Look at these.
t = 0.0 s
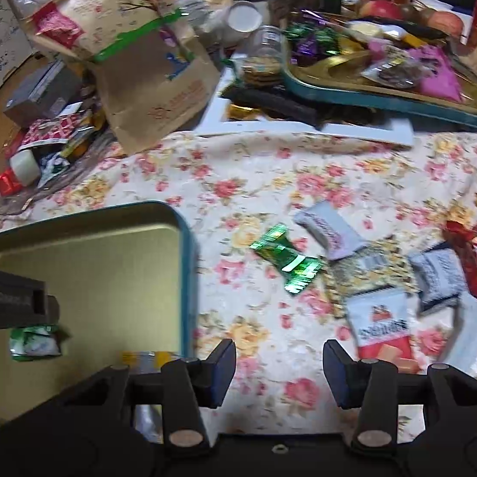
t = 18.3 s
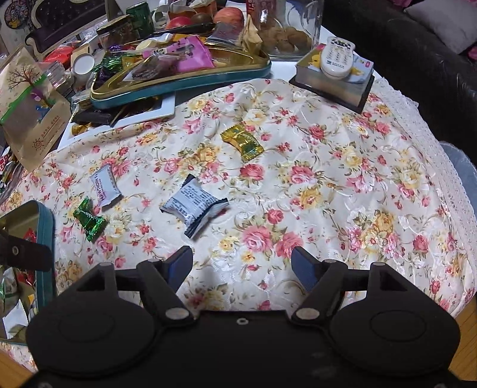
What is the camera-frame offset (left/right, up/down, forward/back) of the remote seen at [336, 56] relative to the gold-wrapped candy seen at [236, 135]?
146 millimeters to the right, 135 millimeters up, 5 millimeters forward

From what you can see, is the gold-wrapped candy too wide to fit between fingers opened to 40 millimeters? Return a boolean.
False

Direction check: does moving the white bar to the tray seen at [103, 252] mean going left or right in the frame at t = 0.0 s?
Left

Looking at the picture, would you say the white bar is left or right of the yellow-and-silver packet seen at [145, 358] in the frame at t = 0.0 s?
Right

